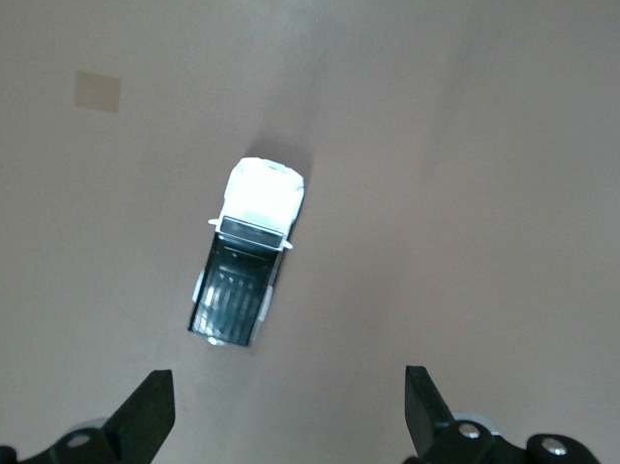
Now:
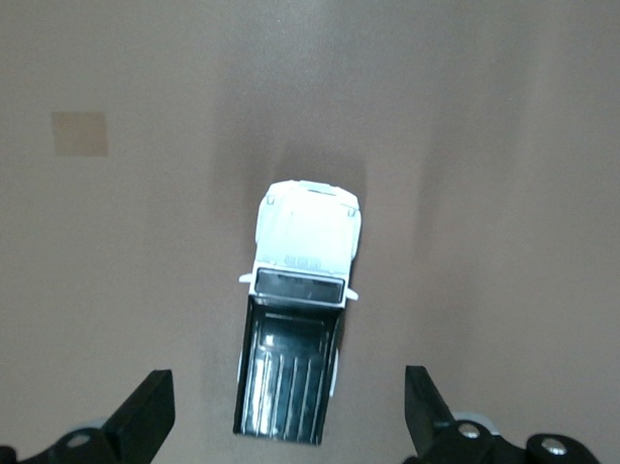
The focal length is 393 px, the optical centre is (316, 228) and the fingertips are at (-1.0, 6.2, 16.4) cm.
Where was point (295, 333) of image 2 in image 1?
[243, 263]
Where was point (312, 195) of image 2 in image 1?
[270, 170]
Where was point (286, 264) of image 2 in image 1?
[244, 217]
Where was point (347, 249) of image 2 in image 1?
[290, 213]
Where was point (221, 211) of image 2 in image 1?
[200, 171]
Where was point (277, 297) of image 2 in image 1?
[235, 236]
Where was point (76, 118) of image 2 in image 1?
[96, 79]
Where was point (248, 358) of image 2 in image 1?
[207, 276]
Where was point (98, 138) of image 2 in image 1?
[111, 98]
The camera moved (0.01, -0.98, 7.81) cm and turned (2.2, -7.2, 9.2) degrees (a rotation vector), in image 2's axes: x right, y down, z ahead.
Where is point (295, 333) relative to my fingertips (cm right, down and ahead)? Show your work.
In image 1: (243, 263)
Lens distortion: small
With the camera's turn undone = (243, 263) rotated by (-2.2, 7.2, -9.2) degrees = (300, 285)
Parallax in y = 285 − 333 = -48 px
Pixels from centre = 285 − 228 = 57 px
Depth = (focal length × move down − pixels from centre × move ahead) / parallax = (393 × (-0.98) − 57 × 7.81) / (-48) = (-385.14 − 445.17) / (-48) = -830.31 / (-48) = 17.3 cm
Right of the camera = (x − centre x) × depth / focal length = (295 − 316) × 17.3 / 393 = -0.9 cm
Down from the camera = (y − centre y) × depth / focal length = (333 − 228) × 17.3 / 393 = 4.6 cm
From the fingertips = (right, down, depth) − fingertips = (-0.9, 4.6, 17.3) − (-1.0, 6.2, 16.4) = (0.1, -1.6, 0.9) cm
If I closed now, would that point be between the fingertips? maybe
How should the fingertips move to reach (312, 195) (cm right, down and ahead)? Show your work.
In image 1: (270, 170)
Lens distortion: small
With the camera's turn undone = (270, 170) rotated by (-2.2, 7.2, -9.2) degrees = (312, 190)
Parallax in y = 190 − 195 = -5 px, too small to triangulate
Depth ≈ 18.8 cm
Right of the camera = (x − centre x) × depth / focal length = (312 − 316) × 18.8 / 393 = -0.2 cm
Down from the camera = (y − centre y) × depth / focal length = (195 − 228) × 18.8 / 393 = -1.6 cm
From the fingertips = (right, down, depth) − fingertips = (-0.2, -1.6, 18.8) − (-1.0, 6.2, 16.4) = (0.8, -7.8, 2.4) cm
If I closed now, would that point be between the fingertips? no
